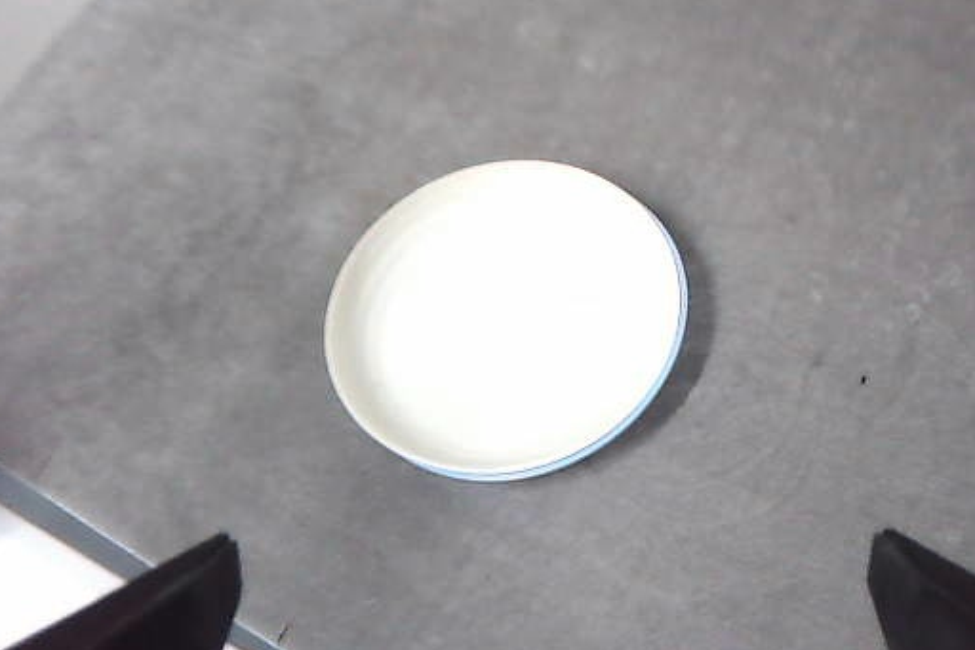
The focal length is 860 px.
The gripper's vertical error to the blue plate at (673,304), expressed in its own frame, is 7.1 cm down.
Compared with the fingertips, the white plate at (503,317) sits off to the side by 3.0 cm left.
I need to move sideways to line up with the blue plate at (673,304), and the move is 6.4 cm right.
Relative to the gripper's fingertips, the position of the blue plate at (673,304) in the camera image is higher.
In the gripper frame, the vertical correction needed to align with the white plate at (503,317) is 8.9 cm down.
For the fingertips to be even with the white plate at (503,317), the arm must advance 37.0 cm.
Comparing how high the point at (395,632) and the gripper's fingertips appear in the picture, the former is lower.
